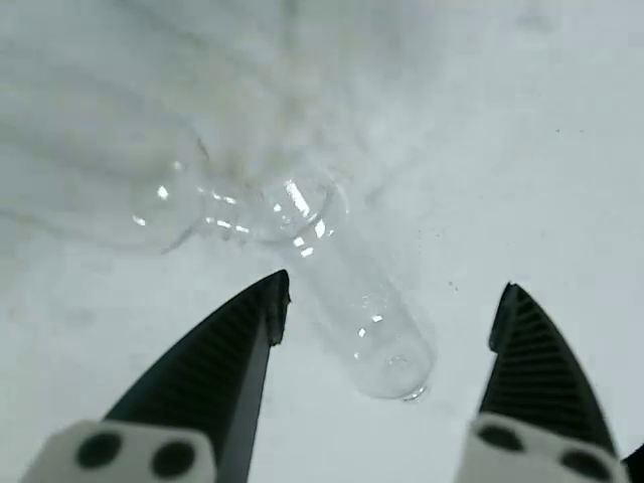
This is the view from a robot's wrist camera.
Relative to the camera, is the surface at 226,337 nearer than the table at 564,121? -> yes
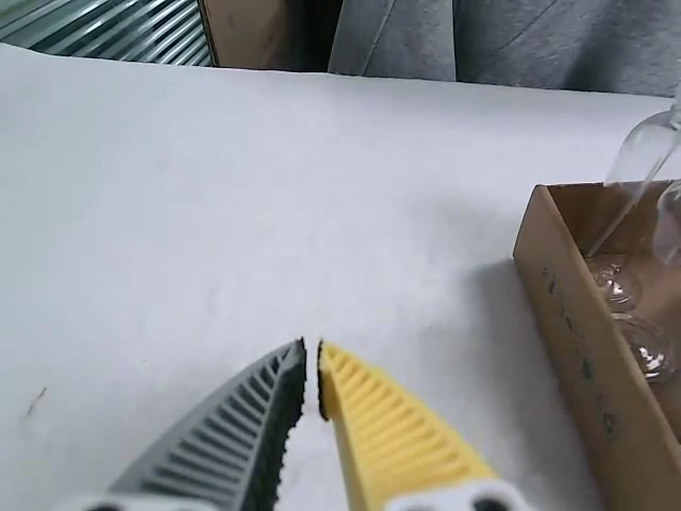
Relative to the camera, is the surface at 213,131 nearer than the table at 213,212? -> no
